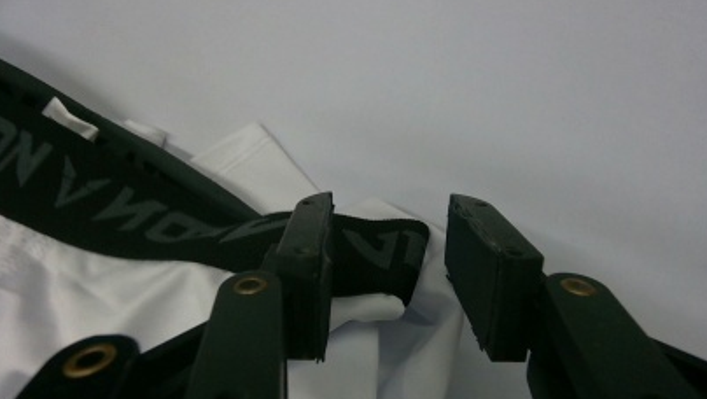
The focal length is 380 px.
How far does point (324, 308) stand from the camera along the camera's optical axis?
2.98 inches

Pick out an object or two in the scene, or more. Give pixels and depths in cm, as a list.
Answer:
- waistband (119, 209): 13.5 cm

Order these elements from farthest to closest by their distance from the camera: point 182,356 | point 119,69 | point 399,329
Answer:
point 119,69 → point 399,329 → point 182,356

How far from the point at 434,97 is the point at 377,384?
0.397 ft

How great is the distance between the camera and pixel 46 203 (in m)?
0.132

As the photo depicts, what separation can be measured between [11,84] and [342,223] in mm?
150

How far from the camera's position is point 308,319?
0.234ft

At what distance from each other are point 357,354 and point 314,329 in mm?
48

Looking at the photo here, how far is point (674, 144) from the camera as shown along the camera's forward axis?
14.5 centimetres

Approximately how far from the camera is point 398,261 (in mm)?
116

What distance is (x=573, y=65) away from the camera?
0.167 m

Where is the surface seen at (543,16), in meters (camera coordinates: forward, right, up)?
(0.180, 0.091, 0.088)

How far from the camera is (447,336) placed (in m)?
0.130

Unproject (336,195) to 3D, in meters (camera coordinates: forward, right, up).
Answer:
(0.160, -0.007, 0.002)

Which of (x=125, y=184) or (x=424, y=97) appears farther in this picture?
(x=424, y=97)

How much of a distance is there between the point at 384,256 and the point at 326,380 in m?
0.040

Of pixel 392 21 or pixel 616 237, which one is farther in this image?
pixel 392 21

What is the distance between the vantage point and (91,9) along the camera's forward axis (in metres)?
0.240
